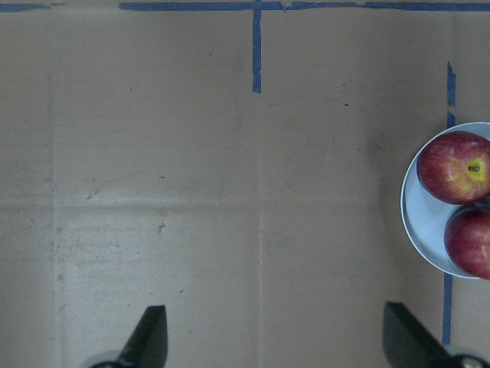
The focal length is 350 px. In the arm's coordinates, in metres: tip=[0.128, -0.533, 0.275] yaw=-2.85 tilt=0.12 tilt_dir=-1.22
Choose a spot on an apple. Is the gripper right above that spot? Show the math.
Apple: at (453, 164)
Spot straight below the gripper: (259, 238)
Error right in the picture ≈ 0.196 m
Error up in the picture ≈ 0.081 m
Picture right, in the arm's axes = (cos(yaw), sin(yaw)) = (cos(-2.85), sin(-2.85)) = (-0.958, -0.287)
Picture up, in the arm's axes = (-sin(yaw), cos(yaw)) = (0.287, -0.958)
Move = error right * picture right + error up * picture up = 0.196 * (-0.958, -0.287) + 0.081 * (0.287, -0.958) = (-0.165, -0.134) m
Goal = tip + move = (0.128, -0.533) + (-0.165, -0.134) = (-0.037, -0.667) m
Length of the move = sqrt((-0.165)^2 + (-0.134)^2) = 0.213 m
Lined up (within 0.02 m)? 0.213 >= 0.02, so no
